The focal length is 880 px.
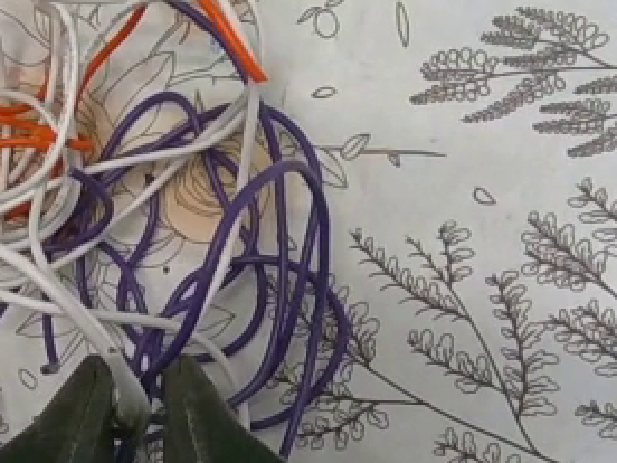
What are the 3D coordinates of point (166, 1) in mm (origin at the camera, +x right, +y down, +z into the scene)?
(-29, -47, 178)

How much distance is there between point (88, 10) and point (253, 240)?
2.48 inches

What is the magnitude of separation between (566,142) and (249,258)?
61 mm

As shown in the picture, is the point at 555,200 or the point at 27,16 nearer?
the point at 555,200

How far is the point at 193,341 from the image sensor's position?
177 mm

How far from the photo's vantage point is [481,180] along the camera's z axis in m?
0.169

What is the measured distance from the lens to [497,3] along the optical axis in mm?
170

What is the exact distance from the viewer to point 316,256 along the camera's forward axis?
175 millimetres

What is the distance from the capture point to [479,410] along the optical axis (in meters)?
0.167

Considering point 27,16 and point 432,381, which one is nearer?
point 432,381

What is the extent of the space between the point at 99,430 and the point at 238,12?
0.102 m

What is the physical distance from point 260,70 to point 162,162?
0.028 metres

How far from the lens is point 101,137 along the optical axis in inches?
7.30

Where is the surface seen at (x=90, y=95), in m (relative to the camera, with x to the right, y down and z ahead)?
(-0.047, -0.030, 0.186)

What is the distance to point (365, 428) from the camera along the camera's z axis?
0.172 metres

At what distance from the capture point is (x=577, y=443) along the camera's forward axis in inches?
6.45

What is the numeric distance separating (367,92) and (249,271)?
1.63 inches

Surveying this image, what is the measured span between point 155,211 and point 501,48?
0.240 feet

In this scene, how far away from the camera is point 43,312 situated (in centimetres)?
17.7

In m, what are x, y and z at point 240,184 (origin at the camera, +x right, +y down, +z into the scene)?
(-0.013, -0.009, 0.168)

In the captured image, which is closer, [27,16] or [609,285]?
[609,285]
